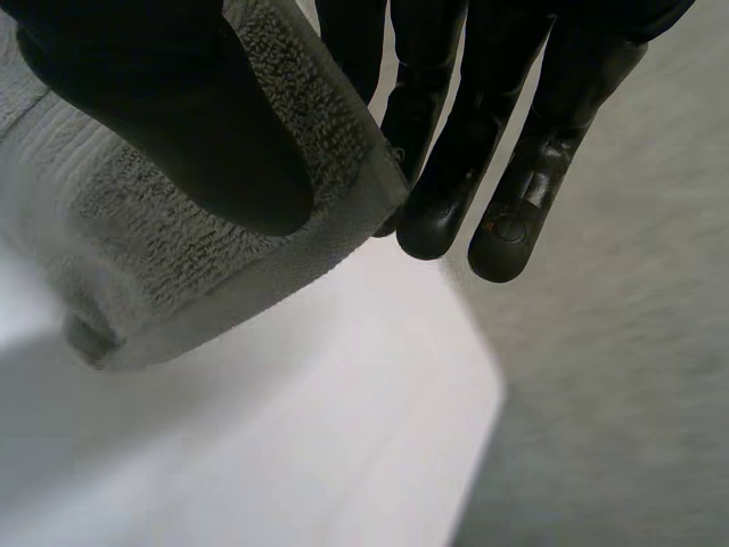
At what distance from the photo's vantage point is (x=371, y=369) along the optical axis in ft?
1.589

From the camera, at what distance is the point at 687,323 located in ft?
1.972

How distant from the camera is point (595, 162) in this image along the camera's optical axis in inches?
23.52

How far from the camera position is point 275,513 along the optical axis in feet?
1.065

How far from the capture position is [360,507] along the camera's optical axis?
0.391 m

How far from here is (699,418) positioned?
0.628 metres

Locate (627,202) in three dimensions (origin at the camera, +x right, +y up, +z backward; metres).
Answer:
(0.355, 0.090, -0.593)

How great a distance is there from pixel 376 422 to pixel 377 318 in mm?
129

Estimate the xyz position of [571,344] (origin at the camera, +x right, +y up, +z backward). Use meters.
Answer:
(0.322, -0.115, -0.683)

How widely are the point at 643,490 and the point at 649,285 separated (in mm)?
342

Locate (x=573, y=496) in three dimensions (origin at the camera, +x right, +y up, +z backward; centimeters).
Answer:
(36.5, -38.8, -76.2)

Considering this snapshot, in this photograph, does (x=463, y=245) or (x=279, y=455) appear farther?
(x=463, y=245)

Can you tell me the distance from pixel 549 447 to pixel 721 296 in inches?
13.86

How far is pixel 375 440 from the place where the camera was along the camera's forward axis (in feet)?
1.446

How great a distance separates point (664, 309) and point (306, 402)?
0.516 meters

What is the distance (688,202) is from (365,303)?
42.9cm

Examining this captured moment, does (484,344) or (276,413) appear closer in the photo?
(276,413)

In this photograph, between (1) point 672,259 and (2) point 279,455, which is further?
(1) point 672,259

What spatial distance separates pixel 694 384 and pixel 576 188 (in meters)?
0.319

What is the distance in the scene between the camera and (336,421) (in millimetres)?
409

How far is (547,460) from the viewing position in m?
0.764
